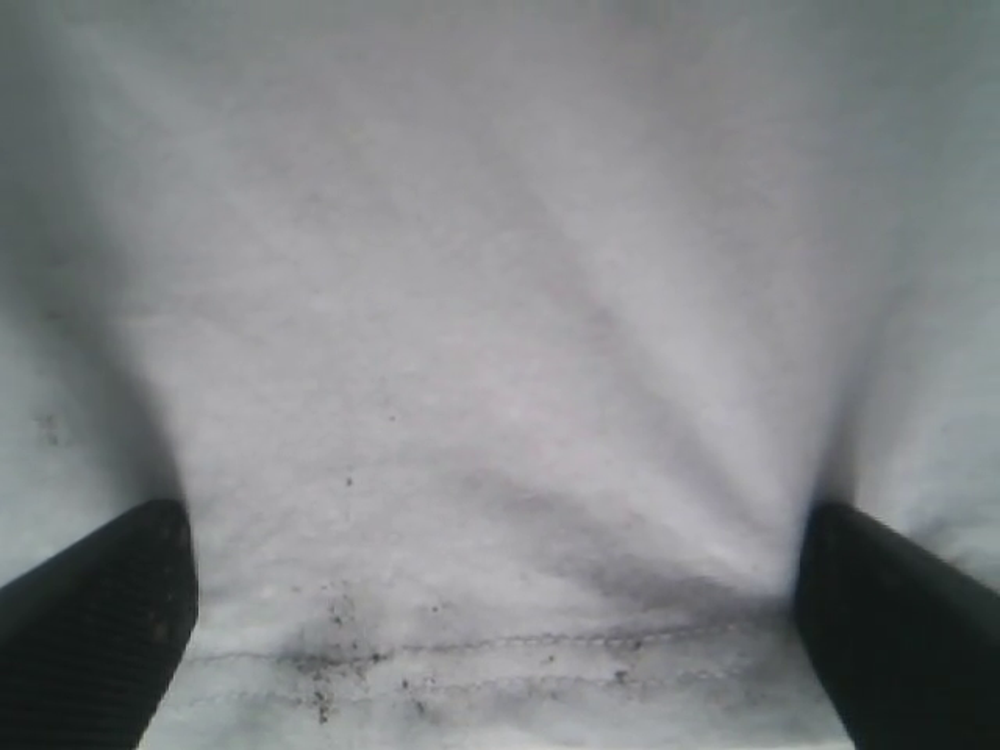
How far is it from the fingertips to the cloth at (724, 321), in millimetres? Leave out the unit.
50

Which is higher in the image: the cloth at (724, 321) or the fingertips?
the cloth at (724, 321)

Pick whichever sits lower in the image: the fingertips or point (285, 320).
the fingertips

